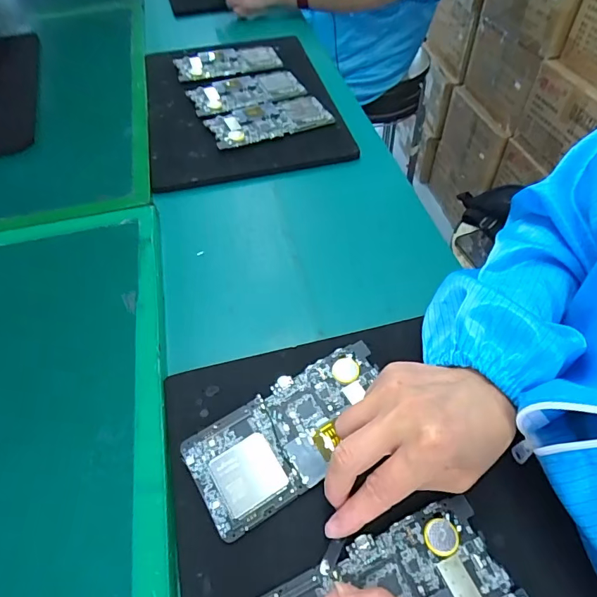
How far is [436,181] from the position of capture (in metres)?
1.463

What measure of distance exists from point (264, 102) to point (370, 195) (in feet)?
0.638

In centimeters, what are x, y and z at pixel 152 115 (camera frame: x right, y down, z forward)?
(-19.7, -24.6, 57.7)

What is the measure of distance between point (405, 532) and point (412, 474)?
0.051 metres

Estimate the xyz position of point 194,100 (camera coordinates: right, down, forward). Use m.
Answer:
(-0.141, -0.269, 0.582)

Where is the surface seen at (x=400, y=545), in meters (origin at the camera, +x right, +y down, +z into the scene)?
(0.062, 0.150, 0.260)

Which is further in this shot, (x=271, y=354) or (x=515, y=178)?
(x=515, y=178)

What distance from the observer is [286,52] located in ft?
2.199

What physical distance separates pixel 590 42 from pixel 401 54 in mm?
373

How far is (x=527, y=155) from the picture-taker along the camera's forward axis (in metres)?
1.044

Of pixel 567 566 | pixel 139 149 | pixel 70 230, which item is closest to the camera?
pixel 567 566

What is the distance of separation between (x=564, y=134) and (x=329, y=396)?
94.7cm

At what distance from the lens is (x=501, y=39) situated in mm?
1096

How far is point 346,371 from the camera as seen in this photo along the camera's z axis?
327mm

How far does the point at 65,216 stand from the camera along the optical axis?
45.5 centimetres

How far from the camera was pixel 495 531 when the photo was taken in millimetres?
269

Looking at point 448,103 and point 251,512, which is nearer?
point 251,512

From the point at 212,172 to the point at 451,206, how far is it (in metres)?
1.122

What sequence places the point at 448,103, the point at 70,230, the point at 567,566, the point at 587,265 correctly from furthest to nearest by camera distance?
the point at 448,103, the point at 70,230, the point at 587,265, the point at 567,566

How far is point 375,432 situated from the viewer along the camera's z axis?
24.9 cm

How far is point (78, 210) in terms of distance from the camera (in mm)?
460

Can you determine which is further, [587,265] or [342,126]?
[342,126]

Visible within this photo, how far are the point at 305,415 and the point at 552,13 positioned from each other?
1.061 meters
